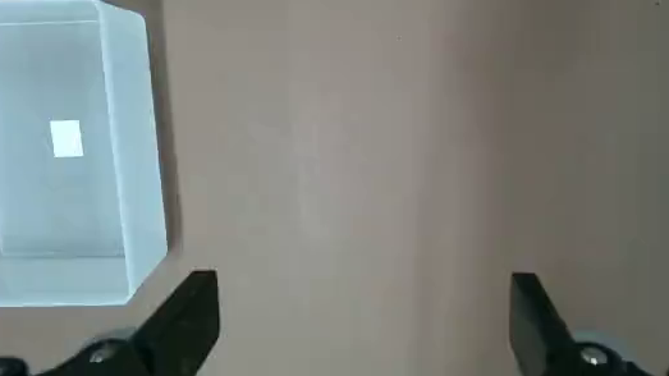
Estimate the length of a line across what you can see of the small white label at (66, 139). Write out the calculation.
Real span ≈ 4.5 cm
Edge pixels: (66, 120), (66, 156)
Apparent span = 156 - 120 = 36 px
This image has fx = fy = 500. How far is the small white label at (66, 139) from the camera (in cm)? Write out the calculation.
Depth = focal length · real span / apparent span = 500 · 4.5 / 36 = 62.5 cm
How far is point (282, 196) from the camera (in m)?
0.61
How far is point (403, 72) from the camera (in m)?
0.59
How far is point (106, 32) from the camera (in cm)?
51.0
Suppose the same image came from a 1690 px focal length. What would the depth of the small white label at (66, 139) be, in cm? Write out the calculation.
Depth = focal length · real span / apparent span = 1690 · 4.5 / 36 = 211.2 cm
